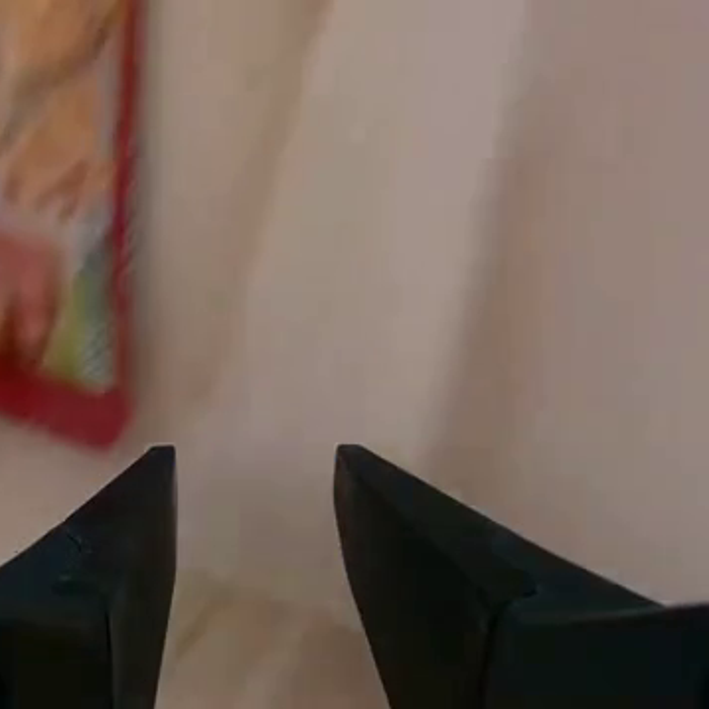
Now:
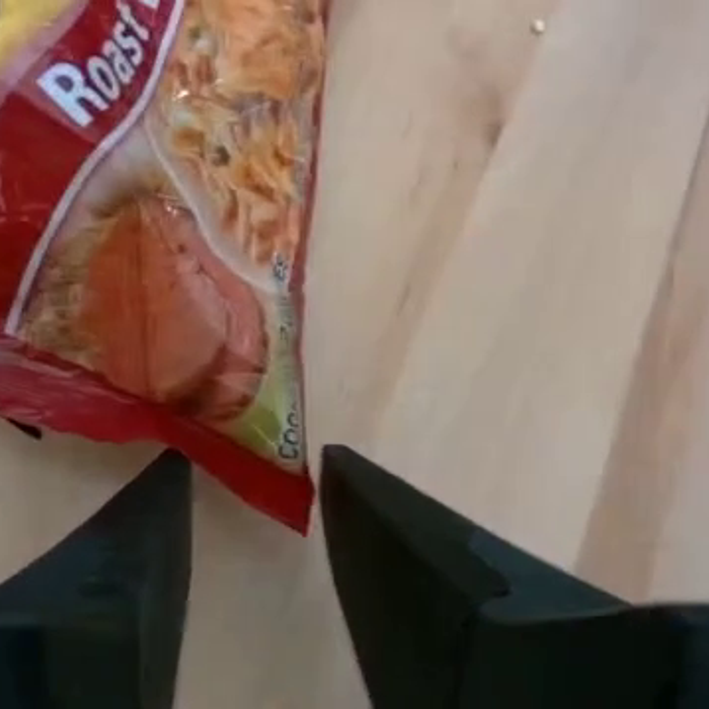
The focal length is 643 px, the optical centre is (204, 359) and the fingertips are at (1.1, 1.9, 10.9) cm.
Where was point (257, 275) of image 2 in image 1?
[56, 229]
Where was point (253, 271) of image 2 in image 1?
[51, 227]
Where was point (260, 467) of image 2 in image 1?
[79, 402]
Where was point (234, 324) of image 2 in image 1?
[21, 278]
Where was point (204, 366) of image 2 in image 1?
[4, 317]
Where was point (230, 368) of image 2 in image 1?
[24, 313]
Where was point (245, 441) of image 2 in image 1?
[64, 381]
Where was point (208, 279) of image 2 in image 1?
out of view
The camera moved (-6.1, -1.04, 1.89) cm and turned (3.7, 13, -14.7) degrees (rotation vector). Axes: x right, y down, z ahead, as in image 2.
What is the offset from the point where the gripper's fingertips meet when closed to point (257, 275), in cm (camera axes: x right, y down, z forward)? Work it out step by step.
Same point in image 1: (56, 229)
Lens distortion: small
Corrected for the turn = (56, 229) rotated by (-3.7, -13, 14.7) degrees = (-68, 209)
Shift in x = -68 - 257 = -325 px
Pixels from centre = -68 - 204 = -272 px
Depth = (focal length * move right - pixels from centre * move ahead) / shift = (643 * (-6.1) - (-272) * 1.89) / (-325) = (-3922.3 - (-514.08)) / (-325) = -3408.22 / (-325) = 10.5 cm
Right of the camera = (x - centre x) * depth / focal length = (257 - 204) * 10.5 / 643 = 0.9 cm
Down from the camera = (y - centre y) * depth / focal length = (275 - 359) * 10.5 / 643 = -1.4 cm
From the fingertips = (right, down, depth) - fingertips = (0.9, -1.4, 10.5) - (1.1, 1.9, 10.9) = (-0.2, -3.3, -0.4) cm
Would the fingertips close on that exact spot? no
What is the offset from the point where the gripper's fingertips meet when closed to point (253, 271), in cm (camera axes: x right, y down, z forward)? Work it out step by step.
Same point in image 1: (51, 227)
Lens distortion: small
Corrected for the turn = (51, 227) rotated by (-3.7, -13, 14.7) degrees = (-73, 205)
Shift in x = -73 - 253 = -326 px
Pixels from centre = -73 - 204 = -277 px
Depth = (focal length * move right - pixels from centre * move ahead) / shift = (643 * (-6.1) - (-277) * 1.89) / (-326) = (-3922.3 - (-523.53)) / (-326) = -3398.77 / (-326) = 10.4 cm
Right of the camera = (x - centre x) * depth / focal length = (253 - 204) * 10.4 / 643 = 0.8 cm
Down from the camera = (y - centre y) * depth / focal length = (271 - 359) * 10.4 / 643 = -1.4 cm
From the fingertips = (right, down, depth) - fingertips = (0.8, -1.4, 10.4) - (1.1, 1.9, 10.9) = (-0.3, -3.3, -0.5) cm
Would the fingertips close on that exact spot? no
